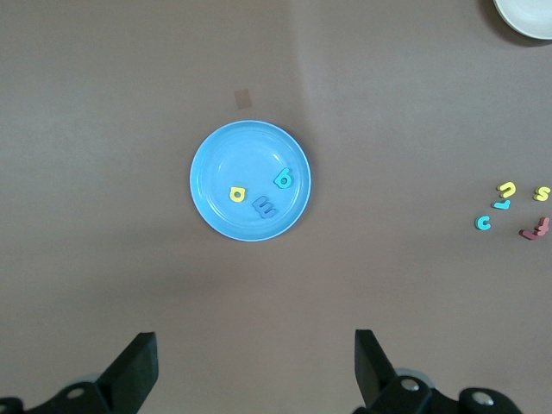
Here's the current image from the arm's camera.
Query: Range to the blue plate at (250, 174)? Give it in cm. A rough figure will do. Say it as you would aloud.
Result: Fifty-six centimetres
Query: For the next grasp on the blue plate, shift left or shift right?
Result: Left
